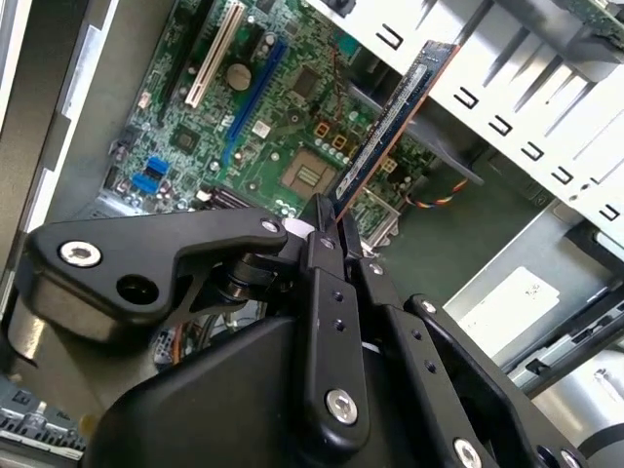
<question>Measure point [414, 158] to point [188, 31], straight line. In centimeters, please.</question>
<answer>21.5 cm</answer>
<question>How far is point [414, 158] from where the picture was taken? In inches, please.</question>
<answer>13.7 in</answer>
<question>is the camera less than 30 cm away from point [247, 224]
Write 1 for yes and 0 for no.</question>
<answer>1</answer>
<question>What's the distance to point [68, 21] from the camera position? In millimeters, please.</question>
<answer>162 mm</answer>
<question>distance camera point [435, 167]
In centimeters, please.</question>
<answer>35.3 cm</answer>
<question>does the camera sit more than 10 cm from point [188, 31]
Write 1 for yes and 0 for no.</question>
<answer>1</answer>
